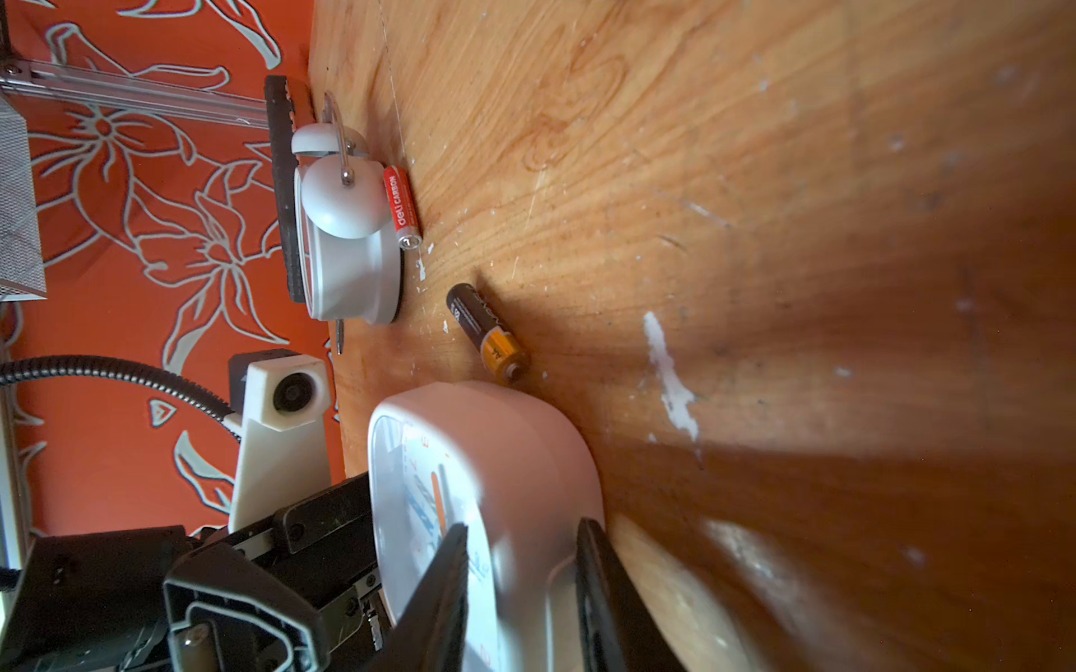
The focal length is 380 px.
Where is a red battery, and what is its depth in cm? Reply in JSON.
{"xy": [401, 204], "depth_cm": 22.0}
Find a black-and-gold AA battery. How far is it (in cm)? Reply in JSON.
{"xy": [506, 358], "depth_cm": 13.1}
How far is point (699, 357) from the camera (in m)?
0.08
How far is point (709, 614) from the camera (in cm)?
8.5
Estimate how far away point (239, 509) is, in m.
0.18
